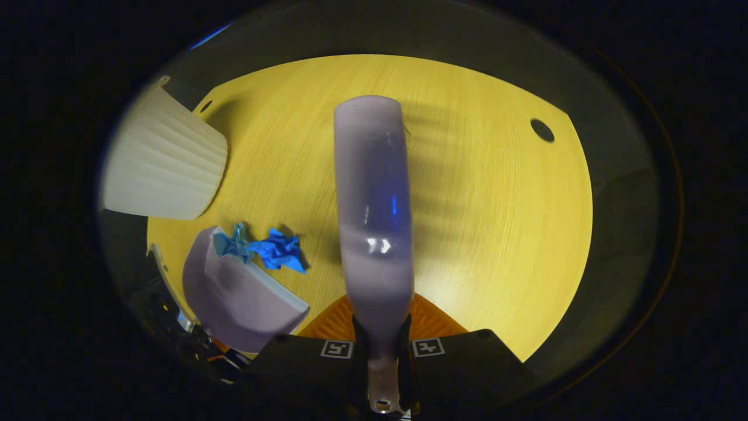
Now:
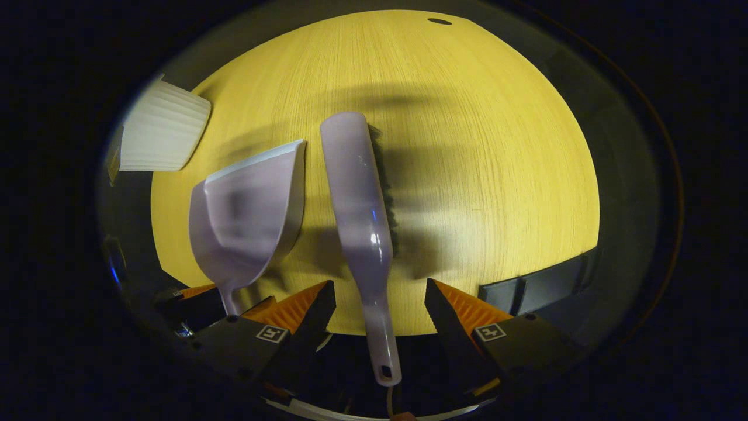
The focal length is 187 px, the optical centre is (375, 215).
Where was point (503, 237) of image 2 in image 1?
hidden
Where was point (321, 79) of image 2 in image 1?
hidden
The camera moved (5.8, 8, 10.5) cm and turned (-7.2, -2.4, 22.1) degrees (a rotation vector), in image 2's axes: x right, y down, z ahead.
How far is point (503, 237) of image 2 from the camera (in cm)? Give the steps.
In image 1: hidden, so can't triangulate
Depth by eye ≈ 14.7 cm
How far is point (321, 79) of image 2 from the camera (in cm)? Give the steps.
In image 1: hidden, so can't triangulate
Depth by eye ≈ 17.1 cm
